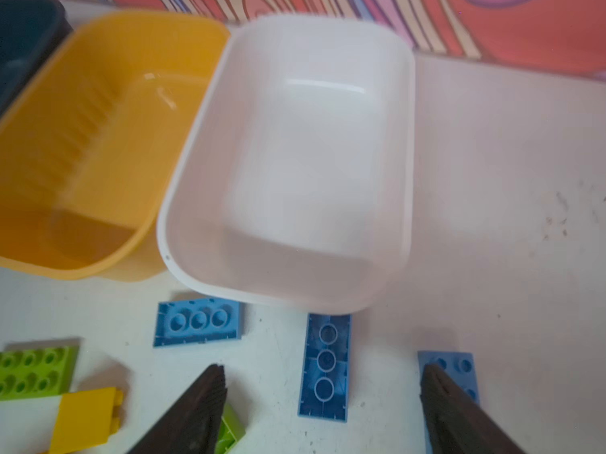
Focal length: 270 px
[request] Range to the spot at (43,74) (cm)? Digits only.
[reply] 25.4
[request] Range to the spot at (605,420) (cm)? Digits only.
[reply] 17.2
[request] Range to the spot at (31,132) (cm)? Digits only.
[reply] 25.0
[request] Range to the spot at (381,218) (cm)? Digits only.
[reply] 23.1
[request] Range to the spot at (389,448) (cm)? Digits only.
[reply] 18.1
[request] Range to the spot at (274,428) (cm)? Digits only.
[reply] 19.3
